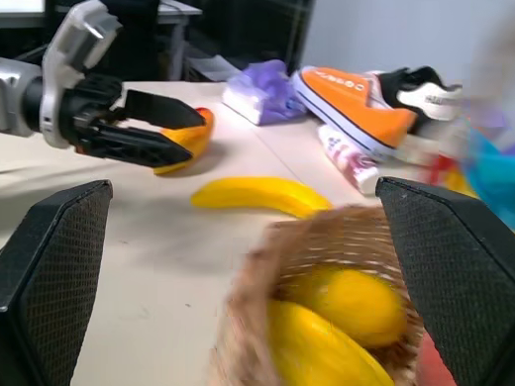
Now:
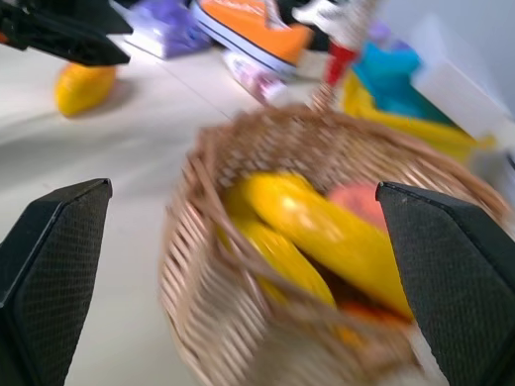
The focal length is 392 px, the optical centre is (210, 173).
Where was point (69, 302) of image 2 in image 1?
on the gripper
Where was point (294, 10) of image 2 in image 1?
[399, 92]
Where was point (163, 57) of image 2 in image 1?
[258, 124]
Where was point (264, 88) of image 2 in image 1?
[356, 169]
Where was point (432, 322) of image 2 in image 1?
on the gripper
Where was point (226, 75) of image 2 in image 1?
[318, 149]
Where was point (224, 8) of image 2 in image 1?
[324, 81]
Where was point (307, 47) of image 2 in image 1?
[409, 130]
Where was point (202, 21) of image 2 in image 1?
[301, 92]
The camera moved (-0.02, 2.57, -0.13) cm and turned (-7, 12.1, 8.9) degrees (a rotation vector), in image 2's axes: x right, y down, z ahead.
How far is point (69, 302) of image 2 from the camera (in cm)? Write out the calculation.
Same point in image 1: it moves with the camera, so can't triangulate
Depth ≈ 7.3 cm
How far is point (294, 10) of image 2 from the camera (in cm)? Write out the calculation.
Same point in image 1: (399, 92)
Lens distortion: small
Corrected for the turn = (399, 92) rotated by (7, -12.1, -8.9) degrees = (293, 27)
Disparity in y = 27 - 10 = 17 px
Pixels from centre = 27 - 173 = -146 px
Depth = (focal length * move down - pixels from centre * move ahead) / disparity = (392 * 2.57 - (-146) * (-0.13)) / 17 = (1007.44 - 18.98) / 17 = 988.46 / 17 = 58.1 cm
